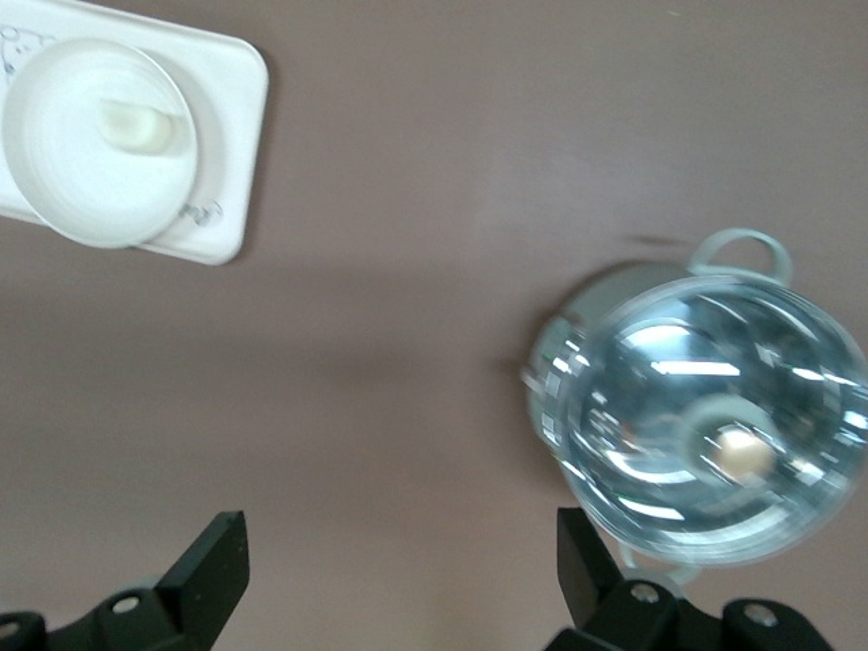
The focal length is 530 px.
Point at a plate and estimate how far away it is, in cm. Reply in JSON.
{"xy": [61, 163], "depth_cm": 53.3}
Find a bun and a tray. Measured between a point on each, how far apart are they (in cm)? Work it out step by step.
Bun: pixel (134, 126), depth: about 49.7 cm
Tray: pixel (232, 217), depth: about 53.6 cm
Gap across the image: about 11.2 cm
Depth gap = 53.6 - 49.7 = 3.9 cm
Distance = sqrt(gap across the image^2 + depth gap^2) = sqrt(11.2^2 + 3.9^2) = 11.9 cm
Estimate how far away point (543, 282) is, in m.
0.534
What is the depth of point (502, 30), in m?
0.493
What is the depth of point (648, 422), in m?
0.477
